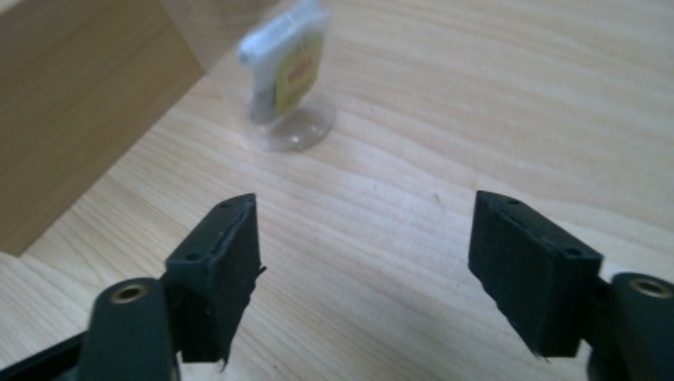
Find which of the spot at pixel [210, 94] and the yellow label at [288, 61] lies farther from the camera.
the spot at pixel [210, 94]
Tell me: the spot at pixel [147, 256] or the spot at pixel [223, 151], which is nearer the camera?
the spot at pixel [147, 256]
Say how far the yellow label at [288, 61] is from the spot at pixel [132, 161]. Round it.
10 cm
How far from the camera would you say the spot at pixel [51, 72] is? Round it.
14 cm
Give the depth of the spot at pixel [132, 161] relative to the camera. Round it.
17 cm
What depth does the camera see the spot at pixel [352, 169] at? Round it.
16 cm
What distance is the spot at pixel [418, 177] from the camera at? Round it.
16 cm
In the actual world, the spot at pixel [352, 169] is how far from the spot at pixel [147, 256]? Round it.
10 cm
